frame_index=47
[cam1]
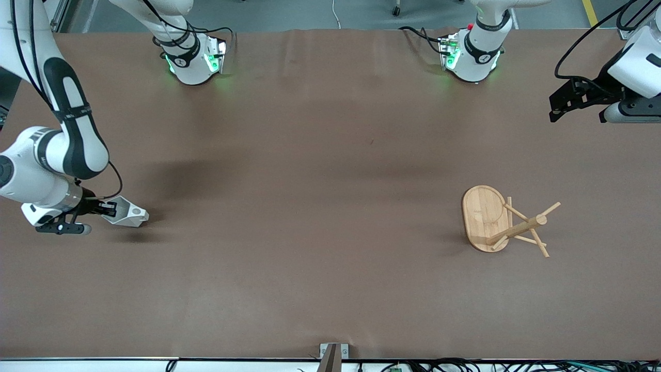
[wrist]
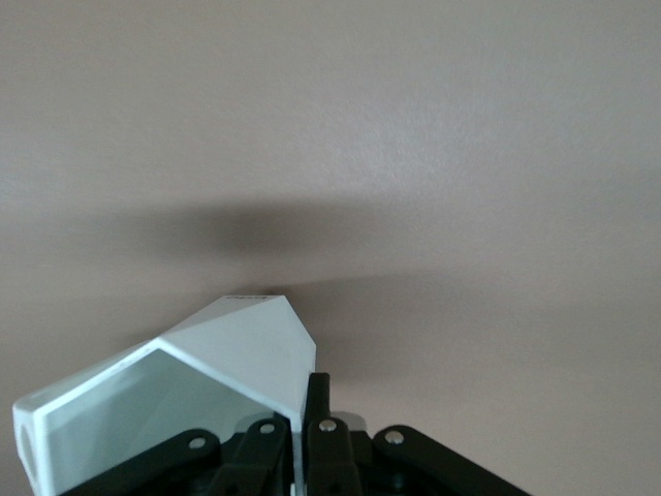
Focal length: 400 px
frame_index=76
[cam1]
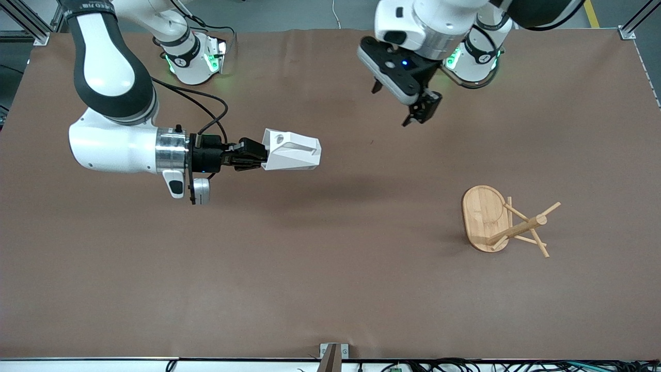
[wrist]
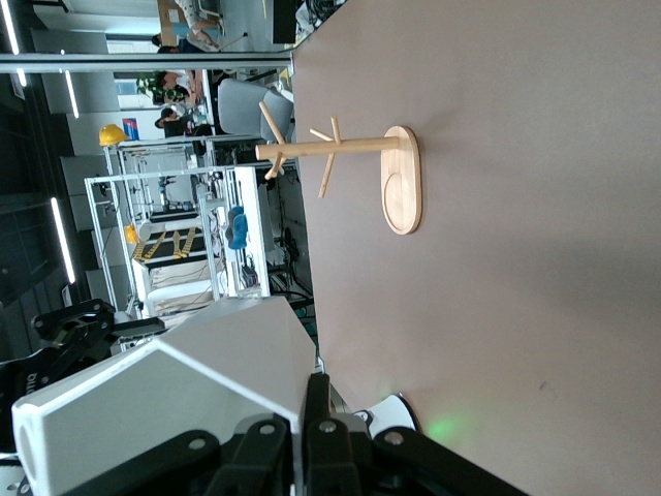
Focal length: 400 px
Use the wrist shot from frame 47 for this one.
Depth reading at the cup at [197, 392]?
18.4cm
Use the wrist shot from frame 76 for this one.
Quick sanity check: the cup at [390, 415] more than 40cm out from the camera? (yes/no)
Yes
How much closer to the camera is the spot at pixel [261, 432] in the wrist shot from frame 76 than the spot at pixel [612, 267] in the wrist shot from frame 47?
12.2cm
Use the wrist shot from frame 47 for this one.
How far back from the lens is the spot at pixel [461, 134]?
22.6cm
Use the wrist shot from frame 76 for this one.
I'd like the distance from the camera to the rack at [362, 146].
76.2cm
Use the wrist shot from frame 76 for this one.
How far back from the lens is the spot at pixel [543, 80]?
48.5cm
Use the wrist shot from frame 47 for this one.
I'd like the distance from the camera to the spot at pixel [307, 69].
22.0cm
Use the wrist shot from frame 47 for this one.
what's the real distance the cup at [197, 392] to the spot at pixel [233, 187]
11.3cm
